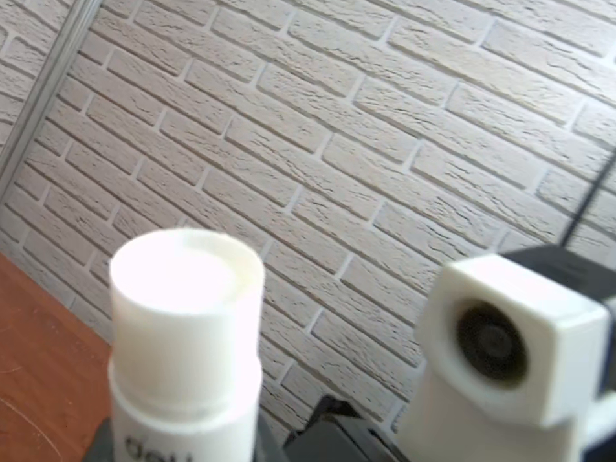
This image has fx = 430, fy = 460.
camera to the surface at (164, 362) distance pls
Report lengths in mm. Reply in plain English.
Seen from the camera, the surface at (164, 362) lies at a depth of 60 mm.
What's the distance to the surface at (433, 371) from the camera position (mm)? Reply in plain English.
Seen from the camera, the surface at (433, 371) lies at a depth of 159 mm.
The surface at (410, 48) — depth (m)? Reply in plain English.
From the lens, the surface at (410, 48) is about 0.706 m away.
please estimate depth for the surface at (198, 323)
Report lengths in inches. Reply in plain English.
The camera is separated from the surface at (198, 323) by 2.3 in.
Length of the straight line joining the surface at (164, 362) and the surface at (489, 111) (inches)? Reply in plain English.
The surface at (489, 111) lies at a distance from the surface at (164, 362) of about 28.4 in.
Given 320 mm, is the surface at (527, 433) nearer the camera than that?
Yes
